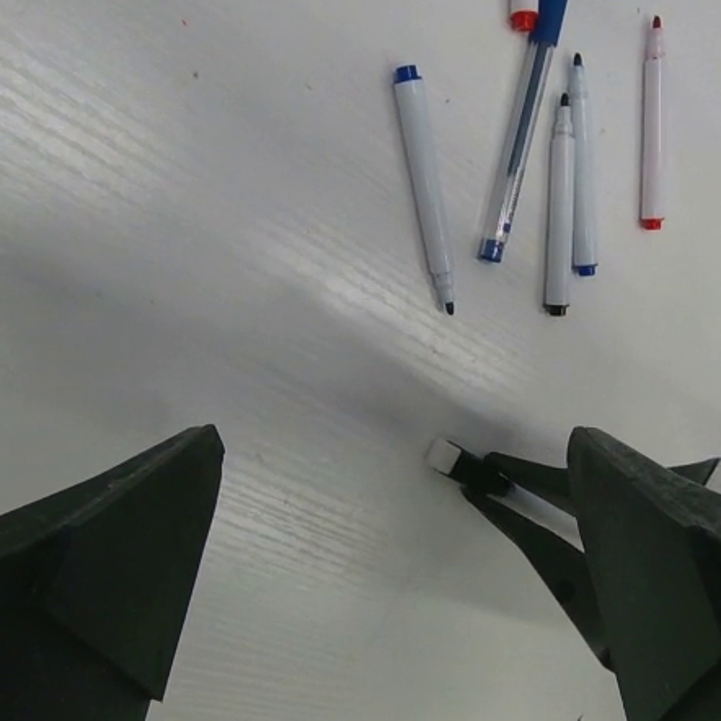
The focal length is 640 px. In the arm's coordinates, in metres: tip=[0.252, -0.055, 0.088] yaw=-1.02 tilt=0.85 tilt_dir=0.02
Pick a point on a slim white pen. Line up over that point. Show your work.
Slim white pen: pixel (408, 84)
Where the gripper would land: (283, 380)
Offset right in the picture: about 0.045 m
Offset up in the picture: about 0.099 m
Picture right, in the arm's axes = (cos(yaw), sin(yaw)) = (cos(-1.02), sin(-1.02)) = (0.523, -0.852)
Picture up, in the arm's axes = (-sin(yaw), cos(yaw)) = (0.852, 0.523)
Move = offset right * picture right + offset up * picture up = 0.045 * (0.523, -0.852) + 0.099 * (0.852, 0.523) = (0.108, 0.013) m
New position = tip + move = (0.252, -0.055) + (0.108, 0.013) = (0.360, -0.042) m
Length of the move = sqrt(0.108^2 + 0.013^2) = 0.109 m
Lined up before moving (within 0.02 m)? 0.109 >= 0.02, so no
